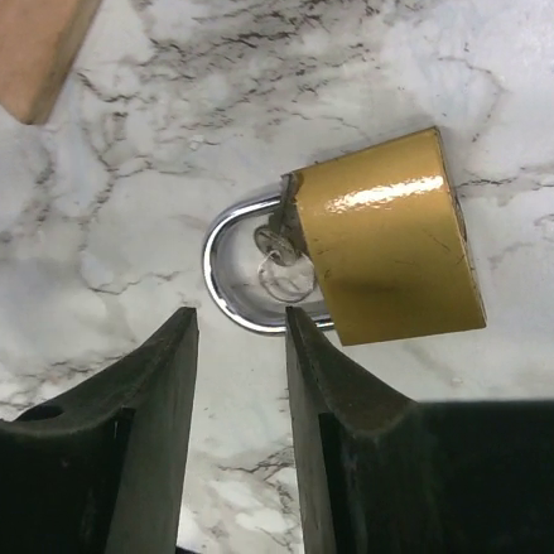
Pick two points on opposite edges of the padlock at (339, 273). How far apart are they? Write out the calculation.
True span ≈ 6.4 cm
Endpoints: (313, 165), (357, 343)
Span in the image = √((357 − 313)² + (343 − 165)²) = 183 px
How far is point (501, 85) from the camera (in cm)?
15.0
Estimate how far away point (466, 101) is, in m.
0.155
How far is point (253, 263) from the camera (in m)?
0.201
